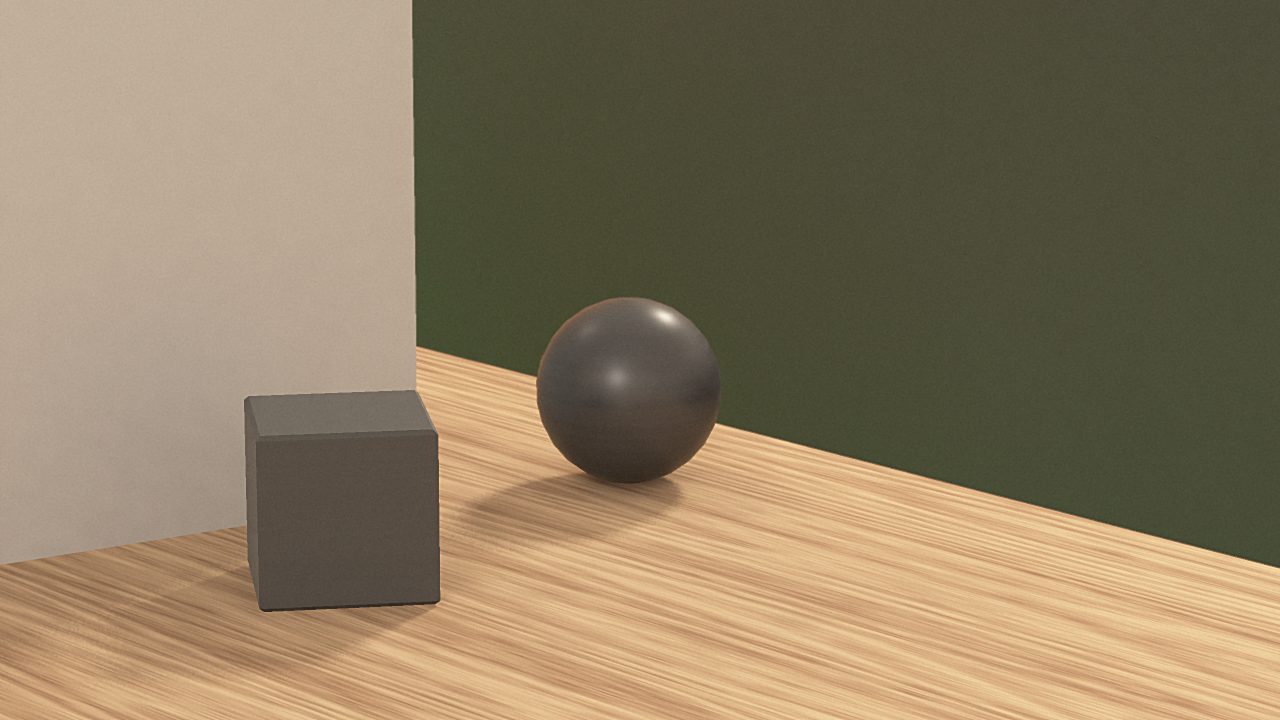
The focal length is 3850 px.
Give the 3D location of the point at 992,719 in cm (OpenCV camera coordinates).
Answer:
(7.6, 7.8, 83.5)

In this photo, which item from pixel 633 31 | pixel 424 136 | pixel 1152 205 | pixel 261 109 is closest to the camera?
pixel 261 109

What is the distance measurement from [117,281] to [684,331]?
15.4 cm

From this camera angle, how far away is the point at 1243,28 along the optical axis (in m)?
1.388

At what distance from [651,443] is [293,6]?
14.8 centimetres

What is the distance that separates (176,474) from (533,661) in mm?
142

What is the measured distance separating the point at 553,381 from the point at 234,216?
10.0cm

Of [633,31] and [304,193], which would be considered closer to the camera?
[304,193]

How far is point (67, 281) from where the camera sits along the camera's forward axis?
94.9cm

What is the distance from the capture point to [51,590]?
3.056ft

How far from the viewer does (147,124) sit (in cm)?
95.3

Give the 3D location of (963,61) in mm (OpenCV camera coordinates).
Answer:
(125, -116, 1492)

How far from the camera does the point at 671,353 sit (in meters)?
1.009

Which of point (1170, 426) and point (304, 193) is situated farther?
point (1170, 426)

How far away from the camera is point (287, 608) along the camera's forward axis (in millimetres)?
913

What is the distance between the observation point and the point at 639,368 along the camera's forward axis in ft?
3.296

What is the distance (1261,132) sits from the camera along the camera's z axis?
4.556ft

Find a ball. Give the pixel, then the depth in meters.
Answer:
(628,390), 1.004 meters
